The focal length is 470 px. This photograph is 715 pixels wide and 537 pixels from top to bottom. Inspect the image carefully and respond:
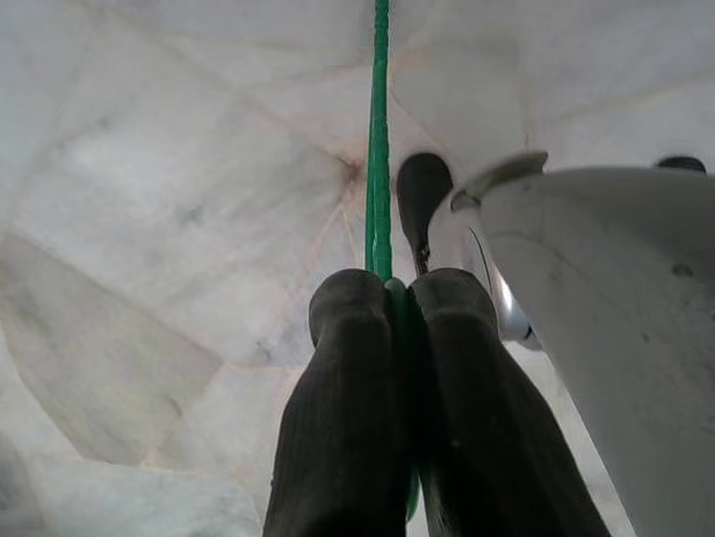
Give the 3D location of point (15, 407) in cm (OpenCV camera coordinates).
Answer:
(-50.4, 20.5, 69.5)

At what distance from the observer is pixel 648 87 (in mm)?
543

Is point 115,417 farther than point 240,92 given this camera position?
Yes

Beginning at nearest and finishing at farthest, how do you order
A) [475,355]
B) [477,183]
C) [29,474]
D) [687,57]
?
[475,355]
[477,183]
[687,57]
[29,474]

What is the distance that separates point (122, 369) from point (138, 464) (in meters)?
0.155

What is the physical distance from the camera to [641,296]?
0.121 meters

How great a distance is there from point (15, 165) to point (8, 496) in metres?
0.512

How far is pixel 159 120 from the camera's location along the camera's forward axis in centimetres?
58.8

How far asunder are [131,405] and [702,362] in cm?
72.9

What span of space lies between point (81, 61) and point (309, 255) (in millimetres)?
367

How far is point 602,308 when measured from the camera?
0.453ft

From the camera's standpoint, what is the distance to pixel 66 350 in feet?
2.195

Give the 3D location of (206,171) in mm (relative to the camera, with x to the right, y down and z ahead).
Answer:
(-193, -124, 600)

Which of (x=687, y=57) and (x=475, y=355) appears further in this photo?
(x=687, y=57)

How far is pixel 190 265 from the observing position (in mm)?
629

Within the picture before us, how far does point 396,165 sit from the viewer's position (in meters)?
0.584

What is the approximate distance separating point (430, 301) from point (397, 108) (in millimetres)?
524

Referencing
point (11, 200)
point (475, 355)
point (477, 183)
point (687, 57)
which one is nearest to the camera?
point (475, 355)

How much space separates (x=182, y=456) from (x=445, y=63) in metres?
0.651

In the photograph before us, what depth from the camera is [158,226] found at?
0.620 m

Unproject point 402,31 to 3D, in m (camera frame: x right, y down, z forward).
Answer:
(0.052, -0.276, 0.546)

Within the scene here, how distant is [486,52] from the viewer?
545 mm

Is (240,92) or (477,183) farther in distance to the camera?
(240,92)
